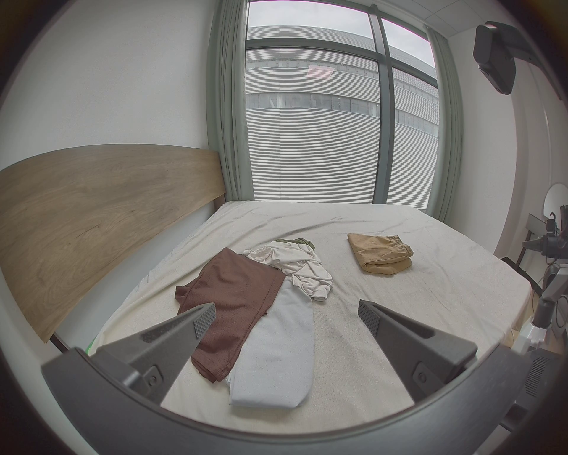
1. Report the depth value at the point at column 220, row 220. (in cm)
93.9 cm or so.
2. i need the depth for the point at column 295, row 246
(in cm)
60.6 cm or so.
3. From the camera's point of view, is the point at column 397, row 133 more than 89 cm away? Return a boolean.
true
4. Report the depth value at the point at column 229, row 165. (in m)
Roughly 1.233 m.
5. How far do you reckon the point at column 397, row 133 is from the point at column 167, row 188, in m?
Best guess: 1.945 m.
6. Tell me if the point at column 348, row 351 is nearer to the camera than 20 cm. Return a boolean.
false
